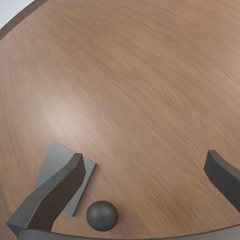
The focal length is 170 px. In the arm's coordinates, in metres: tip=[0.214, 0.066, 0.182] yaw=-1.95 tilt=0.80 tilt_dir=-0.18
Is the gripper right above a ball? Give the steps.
Ball: pixel (102, 215)
Going straight down, the gripper lands at: (155, 173)
Error right in the image ≈ -0.061 m
Error up in the image ≈ -0.055 m
Image right, in the arm's axes = (cos(yaw), sin(yaw)) = (cos(-1.95), sin(-1.95)) = (-0.370, -0.929)
Image up, in the arm's axes = (-sin(yaw), cos(yaw)) = (0.929, -0.370)
Move = error right × image right + error up × image up = -0.061 × (-0.370, -0.929) + (-0.055) × (0.929, -0.370) = (-0.029, 0.077) m
Target = tip + move = (0.214, 0.066) + (-0.029, 0.077) = (0.185, 0.143) m
Length of the move = √((-0.029)² + 0.077²) = 0.082 m
Lined up (within 0.02 m)? 0.082 ≥ 0.02, so no
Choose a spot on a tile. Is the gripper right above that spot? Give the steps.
Tile: pixel (55, 163)
Going straight down, the gripper lands at: (155, 173)
Error right in the image ≈ -0.158 m
Error up in the image ≈ 0.016 m
Image right, in the arm's axes = (cos(yaw), sin(yaw)) = (cos(-1.95), sin(-1.95)) = (-0.370, -0.929)
Image up, in the arm's axes = (-sin(yaw), cos(yaw)) = (0.929, -0.370)
Move = error right × image right + error up × image up = -0.158 × (-0.370, -0.929) + 0.016 × (0.929, -0.370) = (0.073, 0.141) m
Target = tip + move = (0.214, 0.066) + (0.073, 0.141) = (0.287, 0.207) m
Length of the move = √(0.073² + 0.141²) = 0.159 m
Lined up (within 0.02 m)? 0.159 ≥ 0.02, so no
